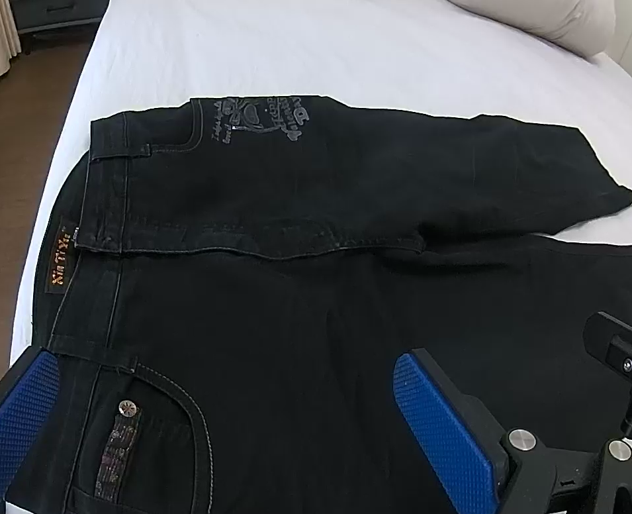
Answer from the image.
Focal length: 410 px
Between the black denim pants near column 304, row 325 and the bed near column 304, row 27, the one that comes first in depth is the black denim pants.
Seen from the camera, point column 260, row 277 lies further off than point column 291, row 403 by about 4.7 centimetres.
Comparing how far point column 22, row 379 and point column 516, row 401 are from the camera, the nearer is point column 22, row 379.
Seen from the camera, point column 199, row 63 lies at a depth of 45.5 centimetres.
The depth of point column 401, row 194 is 34.6 centimetres.
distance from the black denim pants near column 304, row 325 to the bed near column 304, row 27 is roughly 52.4 centimetres
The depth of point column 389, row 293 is 27.6 centimetres.
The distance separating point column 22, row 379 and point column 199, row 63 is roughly 47.0 centimetres.
